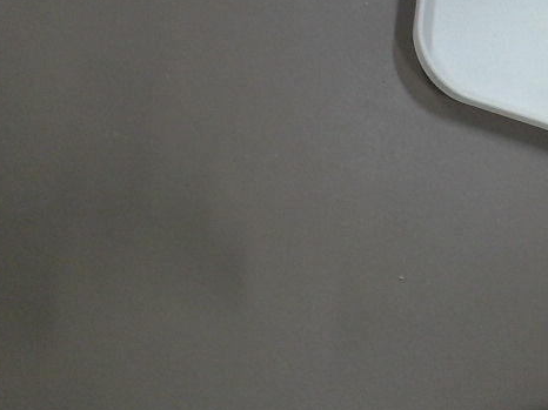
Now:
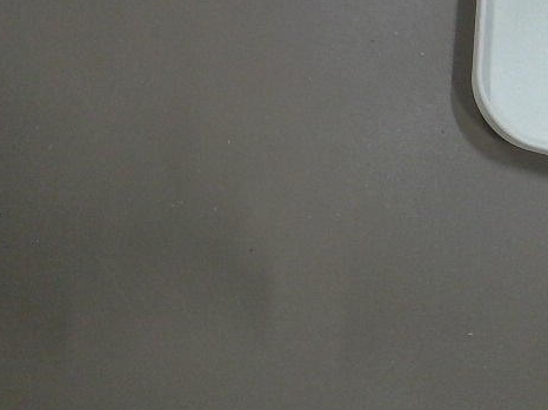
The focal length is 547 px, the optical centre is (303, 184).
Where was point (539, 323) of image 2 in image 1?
[465, 267]
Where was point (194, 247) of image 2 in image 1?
[128, 178]
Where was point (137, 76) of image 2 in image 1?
[75, 6]
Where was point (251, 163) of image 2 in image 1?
[189, 100]
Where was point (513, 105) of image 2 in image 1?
[452, 59]
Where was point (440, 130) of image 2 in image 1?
[380, 80]
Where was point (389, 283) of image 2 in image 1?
[323, 223]
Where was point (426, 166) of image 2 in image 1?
[364, 113]
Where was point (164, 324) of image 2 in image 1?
[94, 251]
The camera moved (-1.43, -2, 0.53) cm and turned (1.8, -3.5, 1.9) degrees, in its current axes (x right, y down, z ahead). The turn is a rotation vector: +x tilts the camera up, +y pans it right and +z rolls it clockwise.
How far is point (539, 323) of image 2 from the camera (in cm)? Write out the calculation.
Same point in image 1: (465, 267)
Lens distortion: small
Without the rotation = (465, 267) rotated by (-1.8, 3.5, -1.9) degrees = (506, 280)
Parallax in y = 280 - 323 = -43 px
Pixels from centre = 280 - 184 = 96 px
Depth = (focal length * move down - pixels from centre * move ahead) / parallax = (547 * (-2) - 96 * 0.53) / (-43) = (-1094 - 50.88) / (-43) = -1144.88 / (-43) = 26.6 cm
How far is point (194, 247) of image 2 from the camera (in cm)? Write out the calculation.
Same point in image 1: (128, 178)
Lens distortion: small
Without the rotation = (128, 178) rotated by (-1.8, 3.5, -1.9) degrees = (164, 200)
Parallax in y = 200 - 247 = -47 px
Pixels from centre = 200 - 184 = 16 px
Depth = (focal length * move down - pixels from centre * move ahead) / parallax = (547 * (-2) - 16 * 0.53) / (-47) = (-1094 - 8.48) / (-47) = -1102.48 / (-47) = 23.5 cm
